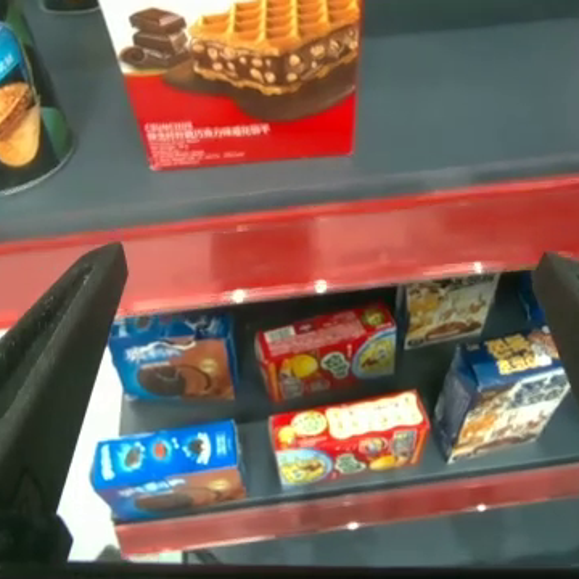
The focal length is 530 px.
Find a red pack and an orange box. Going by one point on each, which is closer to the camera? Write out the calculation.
Red pack: pixel (240, 66), depth ≈ 20.9 cm
Orange box: pixel (340, 441), depth ≈ 48.1 cm
Comparison: 20.9 < 48.1
Answer: red pack
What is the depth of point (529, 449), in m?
0.530
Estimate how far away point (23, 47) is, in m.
0.219
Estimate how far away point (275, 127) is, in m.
0.233
